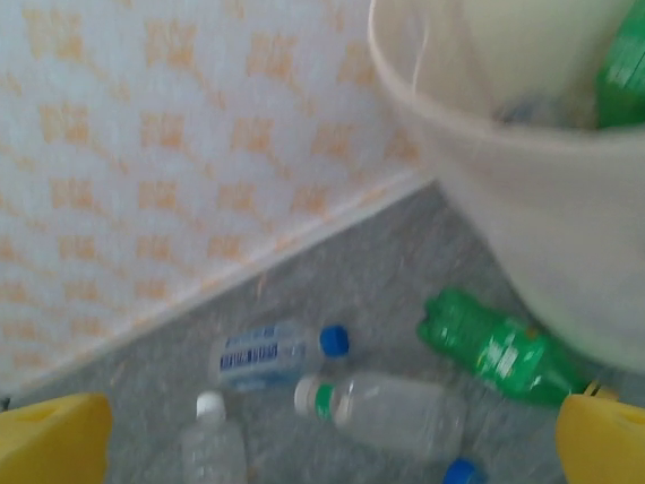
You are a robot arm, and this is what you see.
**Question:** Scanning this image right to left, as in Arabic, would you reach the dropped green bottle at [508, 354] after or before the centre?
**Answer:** before

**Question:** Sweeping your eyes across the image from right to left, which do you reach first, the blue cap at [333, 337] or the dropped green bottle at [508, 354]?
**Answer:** the dropped green bottle

